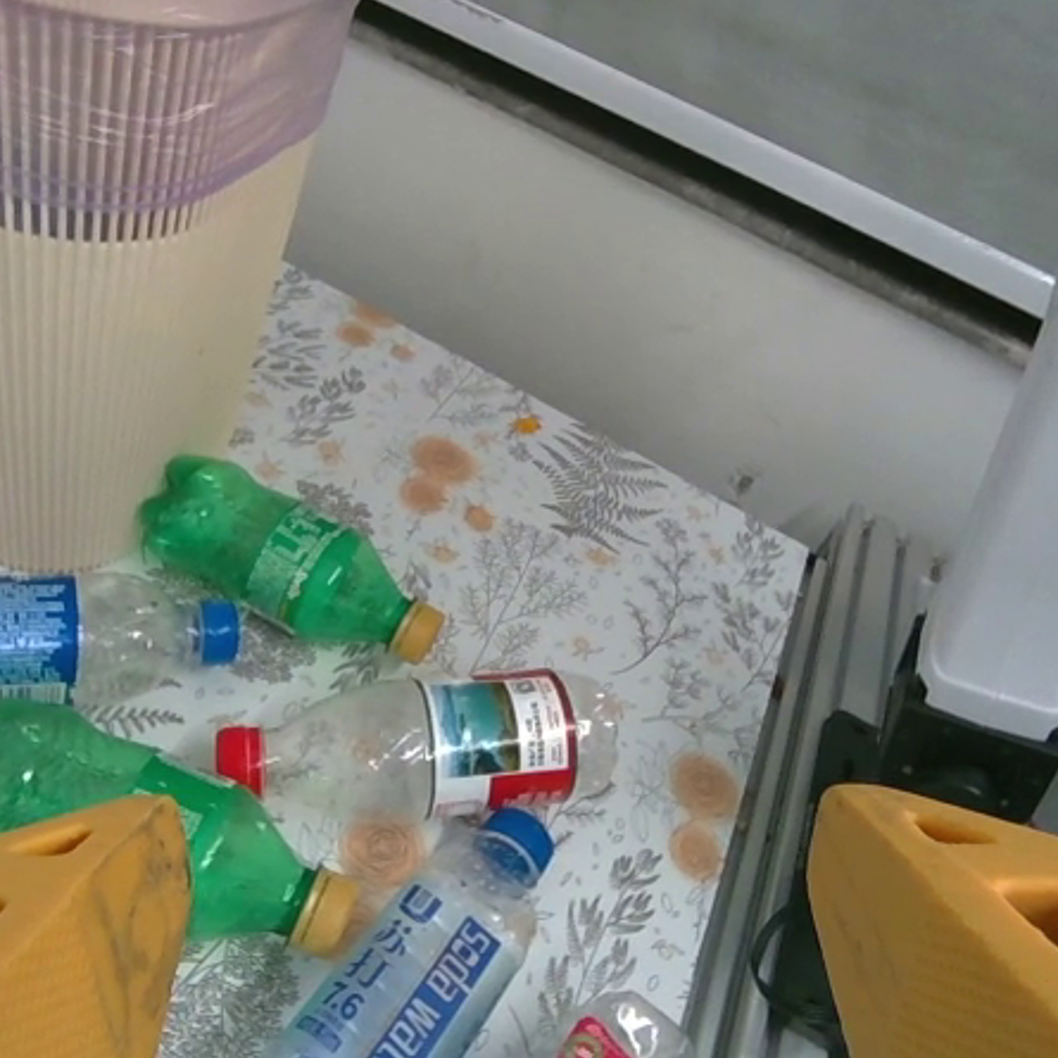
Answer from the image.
Input: A box must be placed so both the yellow cap @ (419, 631) and the green bottle @ (217, 526) are to its left in the image. Which one should it sit just beside, the yellow cap @ (419, 631) or the green bottle @ (217, 526)? Format: JSON
Output: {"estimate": "the yellow cap"}
Input: In a mirrored, selfie-style preview of this shot, which way from the green bottle @ (217, 526) is the yellow cap @ (419, 631): right or left? Format: JSON
Output: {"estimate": "left"}
